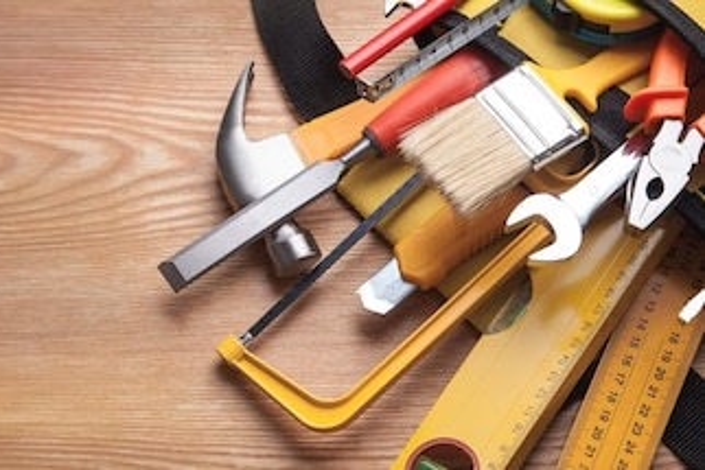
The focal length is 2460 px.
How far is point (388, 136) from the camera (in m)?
1.37
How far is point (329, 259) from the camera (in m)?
1.38
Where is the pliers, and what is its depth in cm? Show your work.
Pixel: (668, 136)
Edges: (651, 224), (675, 33)
Apparent span = √((675 − 651)² + (224 − 33)²) = 193 px
Real span ≈ 10.2 cm
Depth = focal length × real span / apparent span = 2460 × 10.2 / 193 = 130.0 cm
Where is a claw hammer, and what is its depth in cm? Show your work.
Pixel: (283, 165)
Edges: (276, 274), (296, 127)
Apparent span = √((296 − 276)² + (274 − 127)²) = 148 px
Real span ≈ 8.4 cm
Depth = focal length × real span / apparent span = 2460 × 8.4 / 148 = 139.6 cm
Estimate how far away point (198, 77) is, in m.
1.46
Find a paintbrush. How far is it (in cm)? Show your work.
Pixel: (515, 125)
Edges: (425, 175), (655, 42)
Apparent span = √((655 − 425)² + (175 − 42)²) = 266 px
Real span ≈ 14.2 cm
Depth = focal length × real span / apparent span = 2460 × 14.2 / 266 = 131.3 cm
